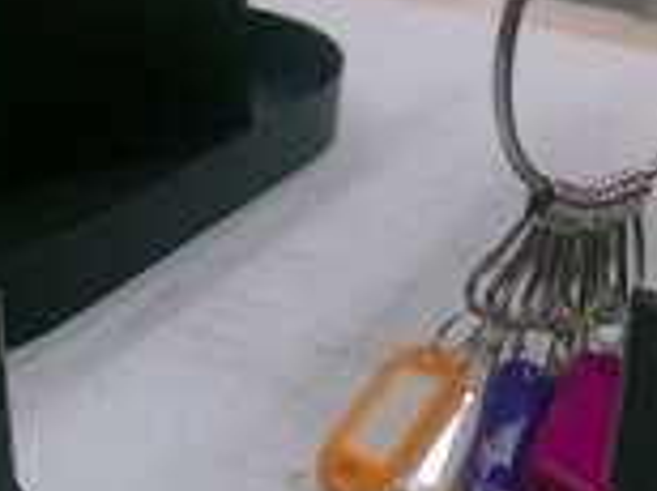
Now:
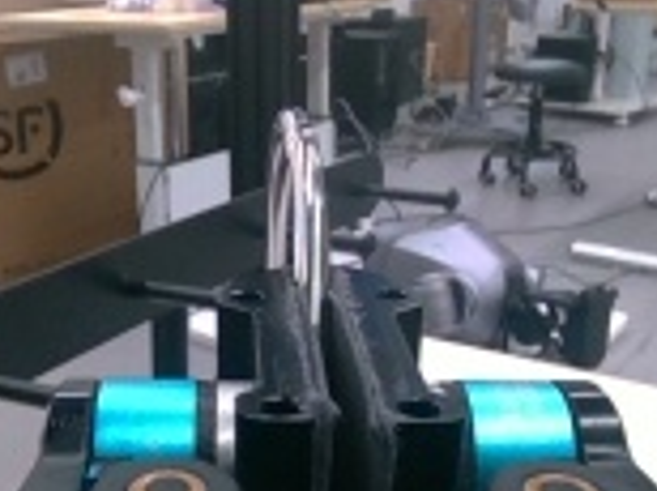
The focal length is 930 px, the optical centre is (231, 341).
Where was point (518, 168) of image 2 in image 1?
out of view
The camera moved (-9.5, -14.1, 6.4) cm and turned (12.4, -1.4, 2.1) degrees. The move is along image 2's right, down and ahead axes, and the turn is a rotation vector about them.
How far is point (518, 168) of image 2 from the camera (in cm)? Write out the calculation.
In image 1: out of view, so can't triangulate
Depth by eye ≈ 333.7 cm
